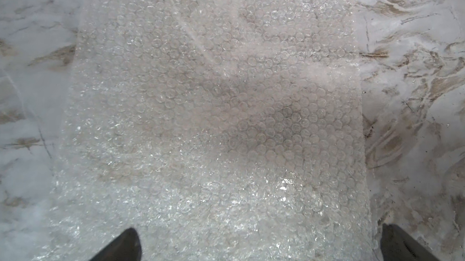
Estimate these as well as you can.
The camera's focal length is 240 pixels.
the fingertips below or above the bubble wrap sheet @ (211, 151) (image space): Below
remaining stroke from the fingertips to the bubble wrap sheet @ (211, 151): 127 millimeters
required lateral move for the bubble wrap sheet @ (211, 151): Left
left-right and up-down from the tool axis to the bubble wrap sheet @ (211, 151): Left 53 millimeters; down 65 millimeters
